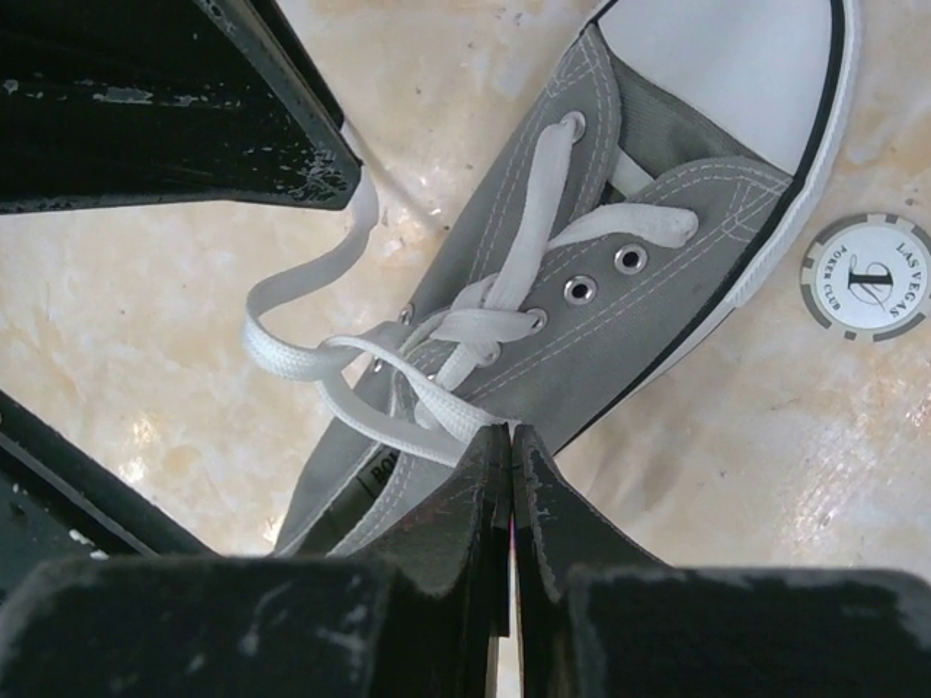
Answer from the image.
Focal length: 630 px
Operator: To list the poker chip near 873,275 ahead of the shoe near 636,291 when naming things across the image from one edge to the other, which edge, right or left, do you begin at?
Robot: right
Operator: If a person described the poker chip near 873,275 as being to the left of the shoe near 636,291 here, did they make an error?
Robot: yes
